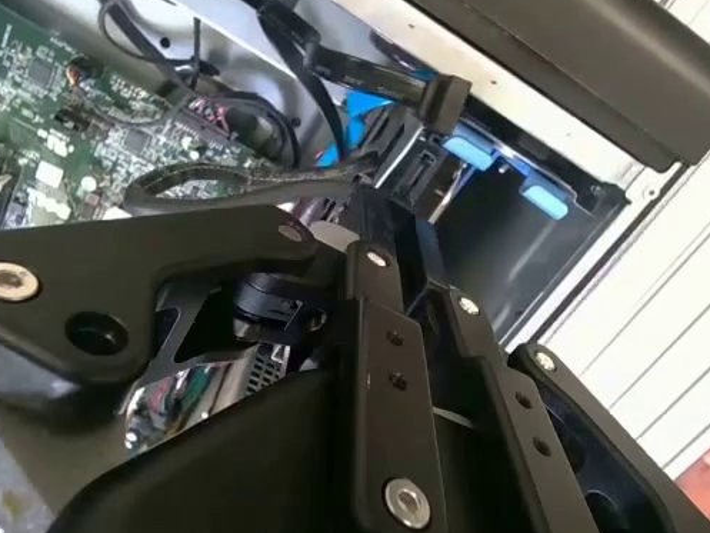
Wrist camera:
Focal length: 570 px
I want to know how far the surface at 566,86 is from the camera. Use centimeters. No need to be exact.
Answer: Around 16 centimeters.
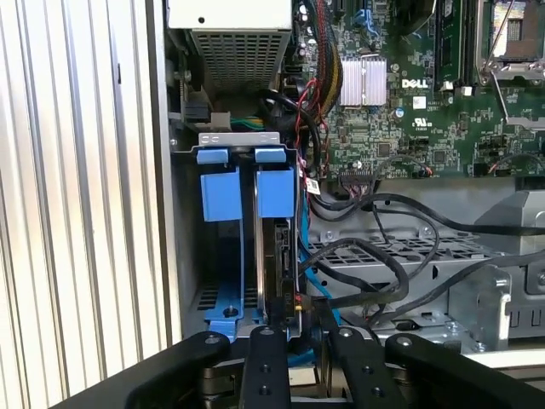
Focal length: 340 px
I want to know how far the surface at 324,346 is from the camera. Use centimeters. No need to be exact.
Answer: Around 11 centimeters.
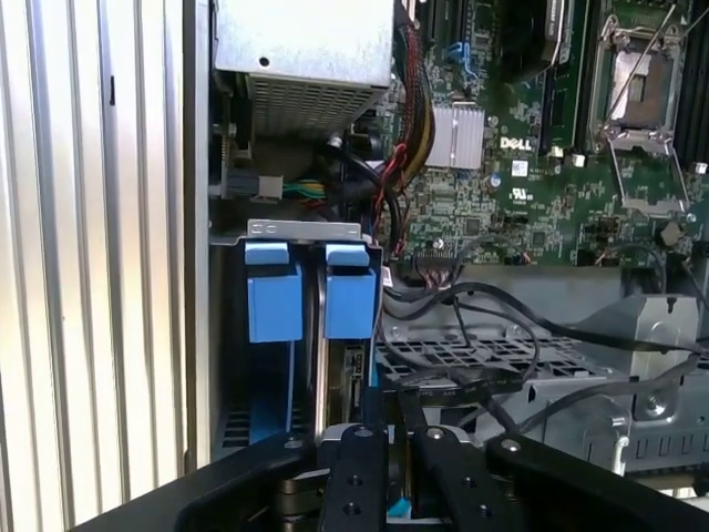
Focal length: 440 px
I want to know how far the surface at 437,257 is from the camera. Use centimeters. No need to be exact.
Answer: Around 33 centimeters.
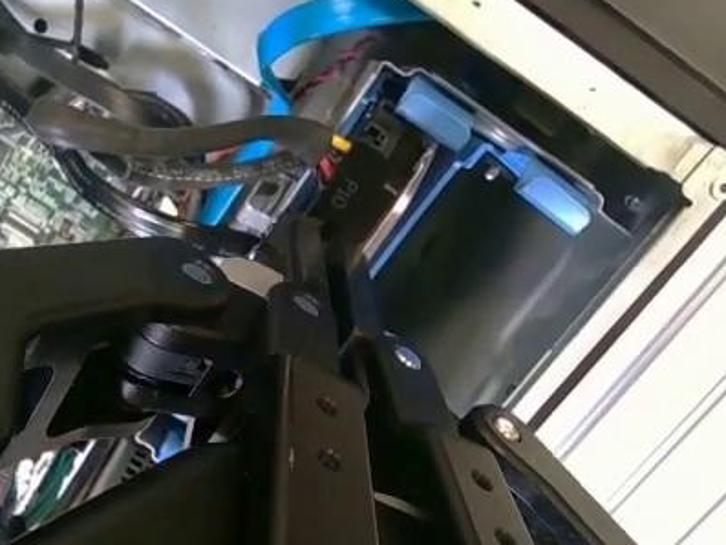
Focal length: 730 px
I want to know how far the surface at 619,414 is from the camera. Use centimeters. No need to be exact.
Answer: Around 36 centimeters.
